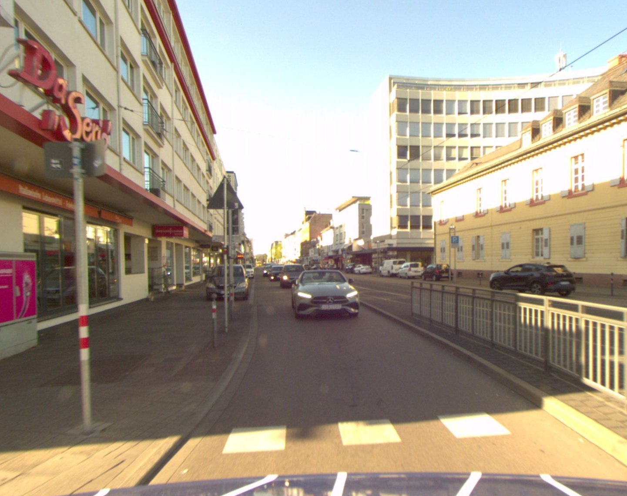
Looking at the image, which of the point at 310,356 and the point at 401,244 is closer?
the point at 310,356

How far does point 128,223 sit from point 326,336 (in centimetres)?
837

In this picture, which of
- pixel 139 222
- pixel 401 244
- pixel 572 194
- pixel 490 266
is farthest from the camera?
pixel 401 244

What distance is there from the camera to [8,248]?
7946mm

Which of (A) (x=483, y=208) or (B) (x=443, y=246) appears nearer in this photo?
(A) (x=483, y=208)

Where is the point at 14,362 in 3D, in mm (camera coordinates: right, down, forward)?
(-5001, 1956, 7024)

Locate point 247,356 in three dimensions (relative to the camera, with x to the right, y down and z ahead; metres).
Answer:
(-1.19, 2.06, 7.49)

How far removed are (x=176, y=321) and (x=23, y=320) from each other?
469 cm

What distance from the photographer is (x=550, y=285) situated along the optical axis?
16.0 metres

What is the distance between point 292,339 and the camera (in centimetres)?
883

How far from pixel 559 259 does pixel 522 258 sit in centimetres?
360

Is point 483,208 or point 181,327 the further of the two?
point 483,208

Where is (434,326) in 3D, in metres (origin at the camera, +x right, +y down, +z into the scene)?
(2.81, 1.80, 8.72)

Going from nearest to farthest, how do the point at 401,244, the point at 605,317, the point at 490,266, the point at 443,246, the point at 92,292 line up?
the point at 605,317 → the point at 92,292 → the point at 490,266 → the point at 443,246 → the point at 401,244

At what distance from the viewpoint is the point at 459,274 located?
3651cm

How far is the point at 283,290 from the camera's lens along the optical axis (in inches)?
970

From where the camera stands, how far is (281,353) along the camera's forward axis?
7644 mm

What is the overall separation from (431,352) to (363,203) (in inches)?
2699

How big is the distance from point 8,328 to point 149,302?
409 inches

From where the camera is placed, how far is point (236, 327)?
1065 cm

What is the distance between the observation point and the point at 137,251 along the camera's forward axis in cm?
1677

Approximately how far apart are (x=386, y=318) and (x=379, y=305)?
3471 mm

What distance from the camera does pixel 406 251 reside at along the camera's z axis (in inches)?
2415
